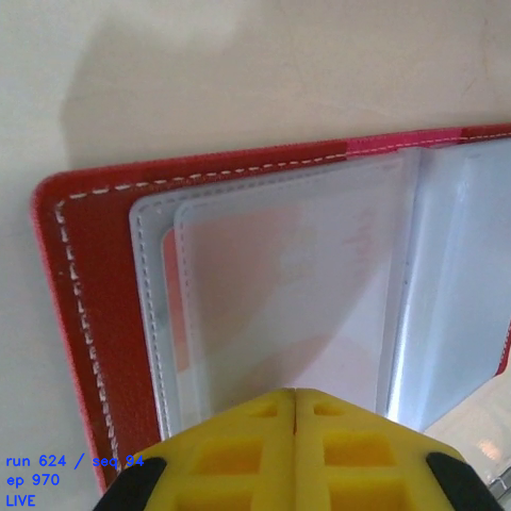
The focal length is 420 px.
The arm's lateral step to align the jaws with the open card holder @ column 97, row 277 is 1.2 in left.
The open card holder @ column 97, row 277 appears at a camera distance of 2.5 in.
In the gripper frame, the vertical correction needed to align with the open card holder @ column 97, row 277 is 1.6 in up.
